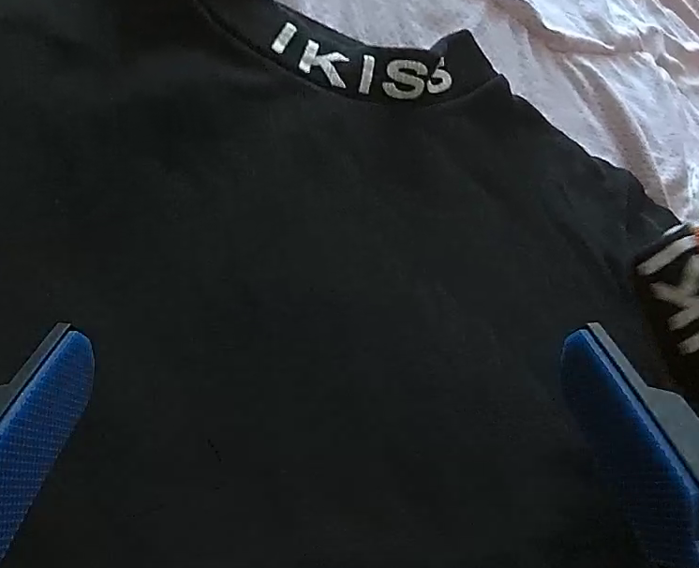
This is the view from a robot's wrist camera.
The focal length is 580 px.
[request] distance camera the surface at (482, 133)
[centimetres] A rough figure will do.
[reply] It's 27cm away.
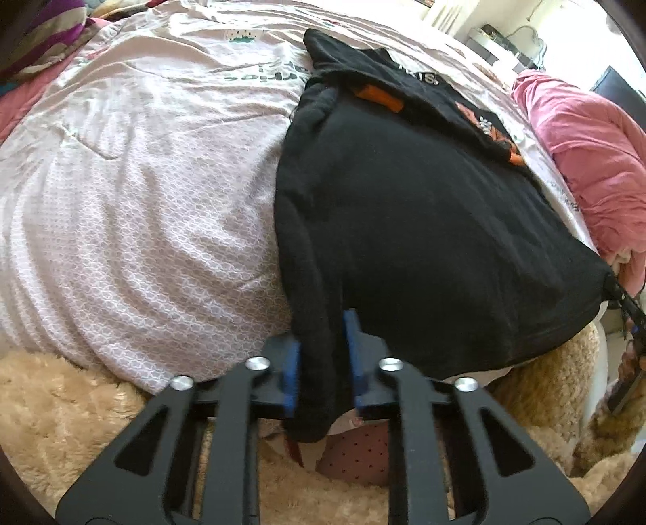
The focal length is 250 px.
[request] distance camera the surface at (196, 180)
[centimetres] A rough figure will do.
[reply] It's 13cm away.
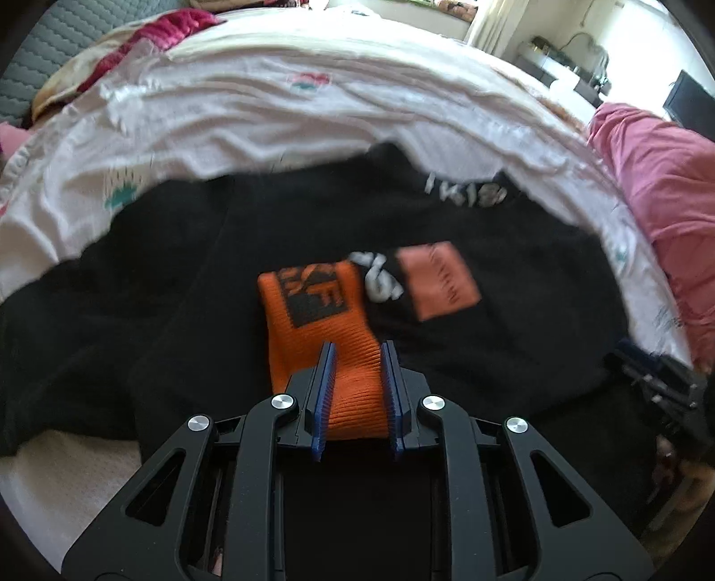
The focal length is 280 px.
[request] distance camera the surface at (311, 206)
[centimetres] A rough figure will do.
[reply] It's 17cm away.
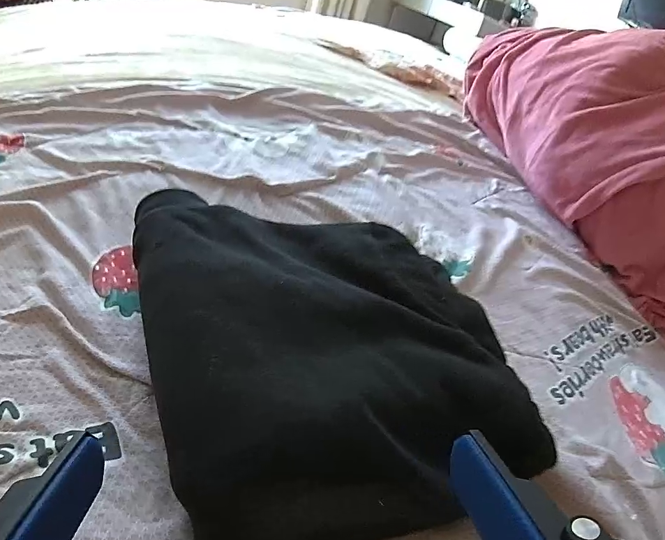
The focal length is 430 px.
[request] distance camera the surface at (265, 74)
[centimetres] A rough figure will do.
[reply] It's 72cm away.
